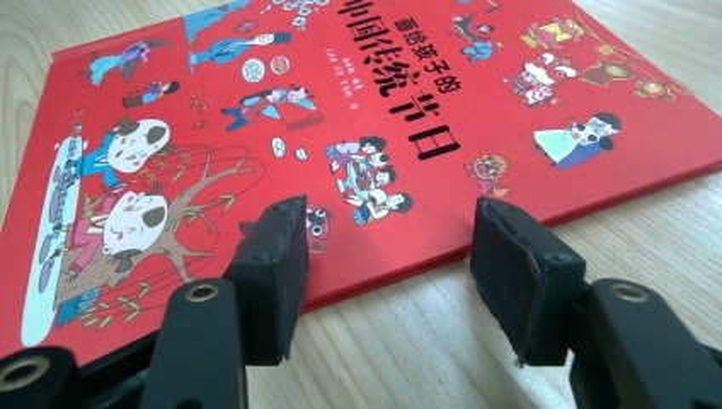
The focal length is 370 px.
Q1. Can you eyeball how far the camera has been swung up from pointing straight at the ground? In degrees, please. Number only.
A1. 33

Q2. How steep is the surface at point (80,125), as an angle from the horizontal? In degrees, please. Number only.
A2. 1

